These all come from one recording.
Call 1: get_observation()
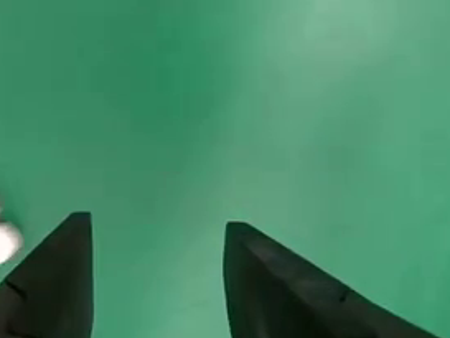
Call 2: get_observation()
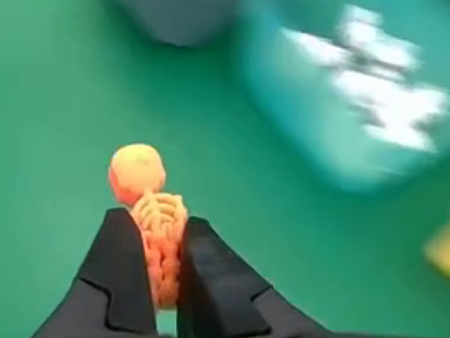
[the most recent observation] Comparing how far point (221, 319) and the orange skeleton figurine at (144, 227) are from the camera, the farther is the orange skeleton figurine at (144, 227).
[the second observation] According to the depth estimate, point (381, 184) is 32 cm from the camera.
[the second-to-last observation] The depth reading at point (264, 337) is 8 cm.
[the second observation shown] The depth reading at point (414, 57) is 38 cm.
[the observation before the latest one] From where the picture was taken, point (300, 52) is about 18 cm away.
